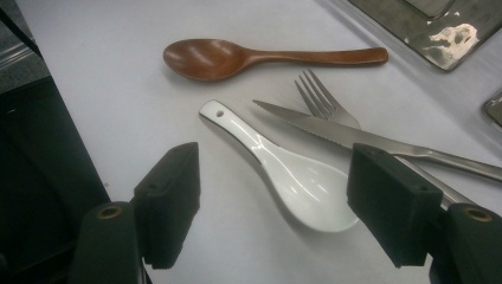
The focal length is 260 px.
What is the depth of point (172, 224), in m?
0.071
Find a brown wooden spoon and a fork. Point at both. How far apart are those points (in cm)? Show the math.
Brown wooden spoon: at (203, 59), depth ≈ 20.1 cm
Fork: at (327, 109), depth ≈ 19.6 cm
Difference across the image ≈ 10.4 cm
Depth difference = 20.1 − 19.6 = 0.5 cm
Distance = √(difference across the image² + depth difference²) = √(10.4² + 0.5²) = 10.4 cm
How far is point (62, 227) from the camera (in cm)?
20.3
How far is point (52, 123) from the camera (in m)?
0.221
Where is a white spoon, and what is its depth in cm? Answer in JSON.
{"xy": [309, 182], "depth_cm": 17.0}
